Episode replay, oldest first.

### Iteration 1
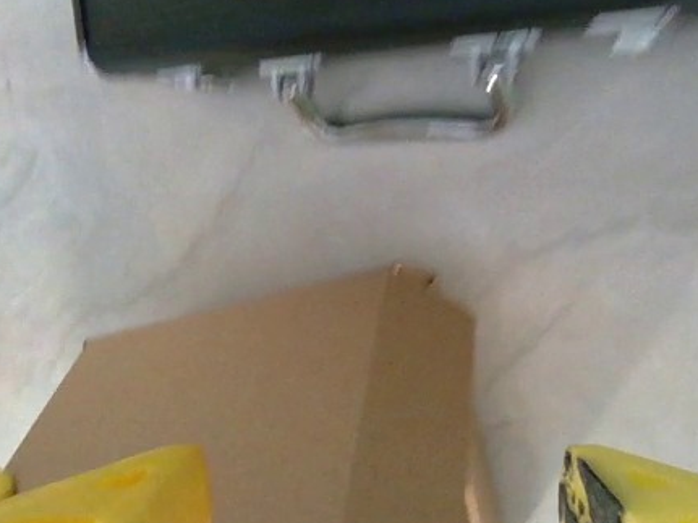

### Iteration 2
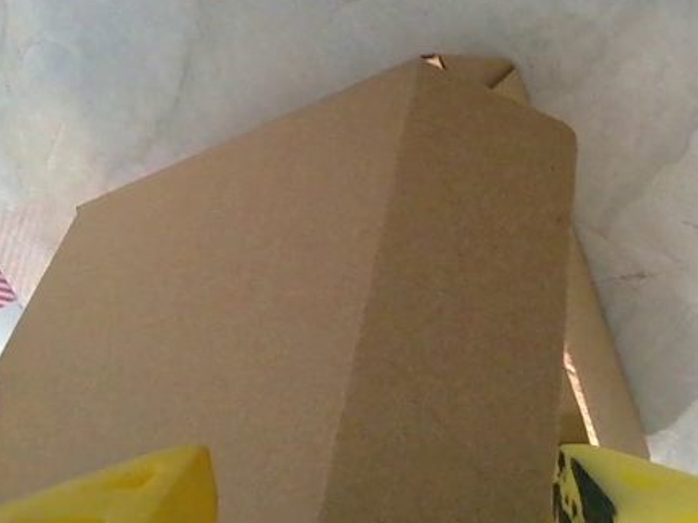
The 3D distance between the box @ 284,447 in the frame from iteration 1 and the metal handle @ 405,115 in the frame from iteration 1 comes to 15.0 cm.
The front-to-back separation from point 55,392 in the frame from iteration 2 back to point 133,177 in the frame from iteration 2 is 15.8 cm.
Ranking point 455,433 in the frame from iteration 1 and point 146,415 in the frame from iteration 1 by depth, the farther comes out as point 146,415 in the frame from iteration 1.
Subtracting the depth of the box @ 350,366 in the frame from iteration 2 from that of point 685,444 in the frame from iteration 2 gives 9.6 cm.
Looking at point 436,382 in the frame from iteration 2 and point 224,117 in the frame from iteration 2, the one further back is point 224,117 in the frame from iteration 2.
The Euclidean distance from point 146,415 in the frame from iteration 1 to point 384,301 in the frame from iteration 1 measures 11.7 cm.
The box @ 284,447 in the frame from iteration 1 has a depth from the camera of 23.0 cm.
